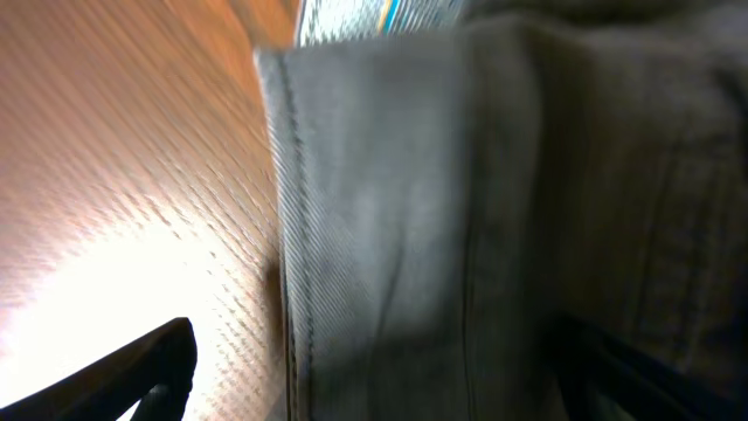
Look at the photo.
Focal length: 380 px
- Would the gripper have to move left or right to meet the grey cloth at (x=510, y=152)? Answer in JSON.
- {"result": "right"}
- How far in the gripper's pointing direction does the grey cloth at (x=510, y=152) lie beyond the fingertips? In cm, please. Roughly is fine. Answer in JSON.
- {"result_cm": 3}
